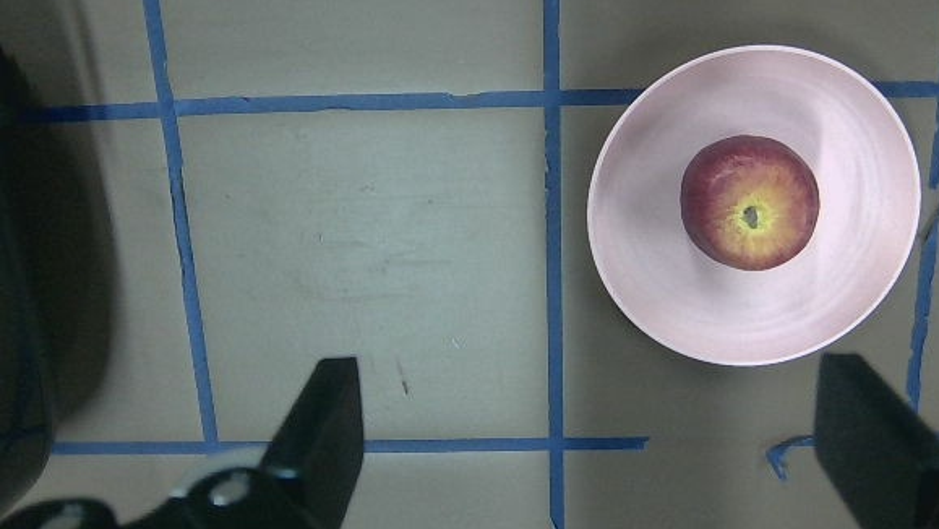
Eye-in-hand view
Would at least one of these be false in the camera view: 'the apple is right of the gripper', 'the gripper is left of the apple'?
no
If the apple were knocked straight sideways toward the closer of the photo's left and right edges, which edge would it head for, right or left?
right
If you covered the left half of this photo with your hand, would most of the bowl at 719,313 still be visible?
yes
